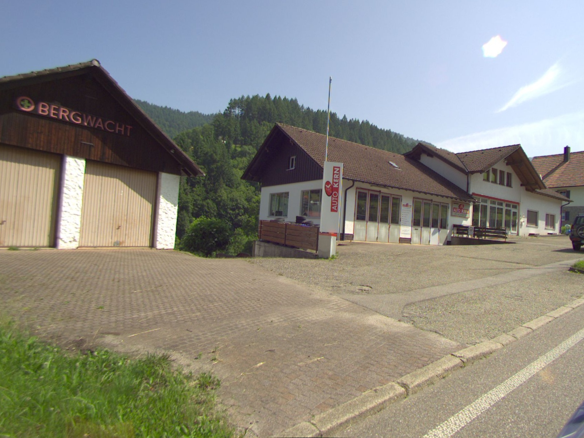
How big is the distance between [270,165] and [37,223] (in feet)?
60.7

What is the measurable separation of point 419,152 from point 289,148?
13013mm

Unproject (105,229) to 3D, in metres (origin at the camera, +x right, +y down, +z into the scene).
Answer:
(-6.46, 0.33, 12.96)

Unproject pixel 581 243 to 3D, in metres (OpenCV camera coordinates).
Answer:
(15.02, 1.24, 18.03)

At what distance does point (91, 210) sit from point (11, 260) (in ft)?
13.3

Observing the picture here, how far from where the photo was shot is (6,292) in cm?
574

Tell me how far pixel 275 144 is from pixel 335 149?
4841 millimetres

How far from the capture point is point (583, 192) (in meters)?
46.3

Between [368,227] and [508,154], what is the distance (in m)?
14.5

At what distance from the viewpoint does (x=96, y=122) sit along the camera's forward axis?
484 inches

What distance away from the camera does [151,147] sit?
1388cm

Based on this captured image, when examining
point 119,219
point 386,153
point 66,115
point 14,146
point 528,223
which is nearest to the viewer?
point 14,146

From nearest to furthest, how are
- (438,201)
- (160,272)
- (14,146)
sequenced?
1. (160,272)
2. (14,146)
3. (438,201)

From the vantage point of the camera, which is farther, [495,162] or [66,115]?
[495,162]

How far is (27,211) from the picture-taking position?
36.8 feet

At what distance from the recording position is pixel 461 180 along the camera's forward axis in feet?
97.3

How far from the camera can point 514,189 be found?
31130mm

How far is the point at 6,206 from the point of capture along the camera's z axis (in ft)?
35.5

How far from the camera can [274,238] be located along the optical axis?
1677 cm

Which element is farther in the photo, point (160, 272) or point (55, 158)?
point (55, 158)

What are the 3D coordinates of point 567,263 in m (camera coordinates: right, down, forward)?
(9.43, 1.46, 11.91)

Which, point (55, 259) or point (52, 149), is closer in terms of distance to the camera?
point (55, 259)

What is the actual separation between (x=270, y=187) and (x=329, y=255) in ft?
52.3
